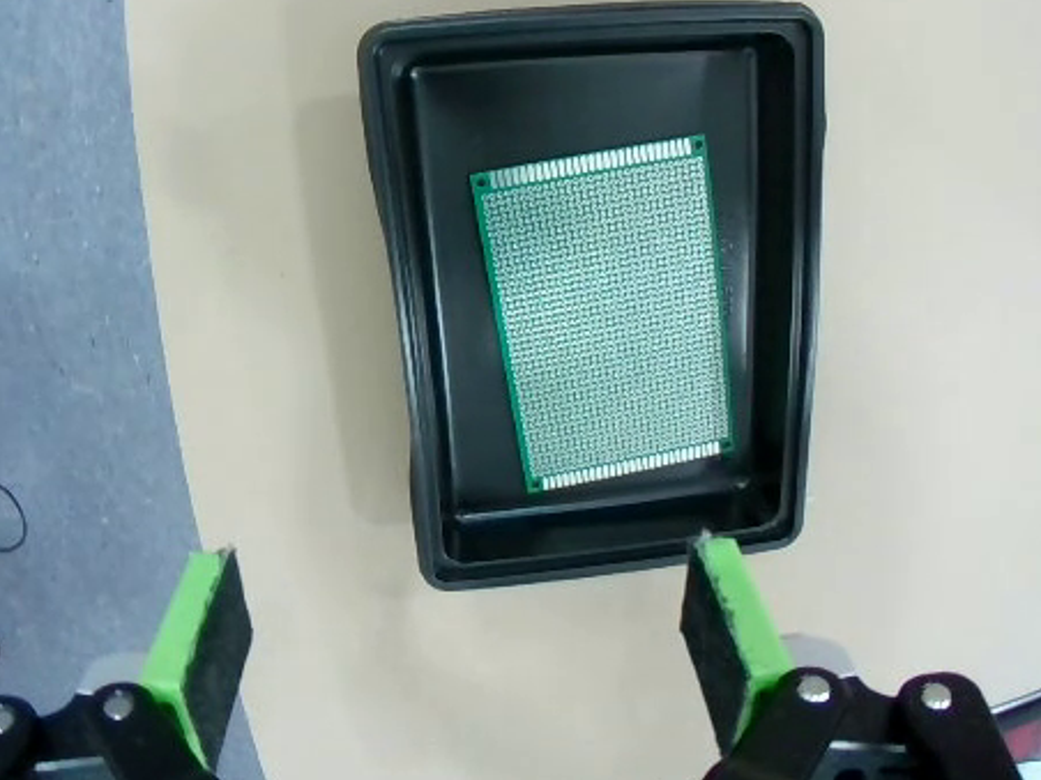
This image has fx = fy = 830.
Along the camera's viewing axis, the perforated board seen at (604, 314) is 282 millimeters out.
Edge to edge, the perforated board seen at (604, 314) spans 80 millimeters.
